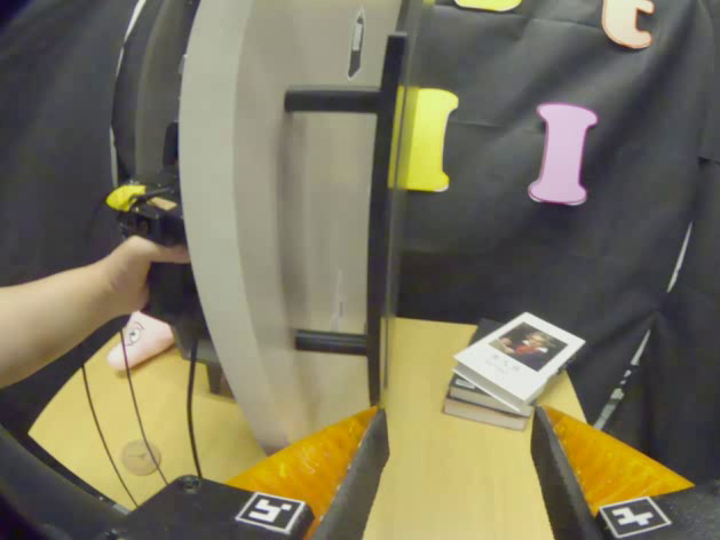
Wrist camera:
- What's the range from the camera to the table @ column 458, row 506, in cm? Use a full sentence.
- In camera coordinates, the table @ column 458, row 506 has a depth of 41.7 cm.
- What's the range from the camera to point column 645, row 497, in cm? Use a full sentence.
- In camera coordinates, point column 645, row 497 has a depth of 5.6 cm.
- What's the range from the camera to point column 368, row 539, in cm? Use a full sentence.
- In camera coordinates, point column 368, row 539 has a depth of 37.2 cm.
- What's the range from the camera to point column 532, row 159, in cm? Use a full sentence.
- In camera coordinates, point column 532, row 159 has a depth of 83.1 cm.
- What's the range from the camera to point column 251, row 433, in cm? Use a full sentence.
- In camera coordinates, point column 251, row 433 has a depth of 55.6 cm.
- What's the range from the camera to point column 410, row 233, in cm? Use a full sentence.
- In camera coordinates, point column 410, row 233 has a depth of 93.4 cm.
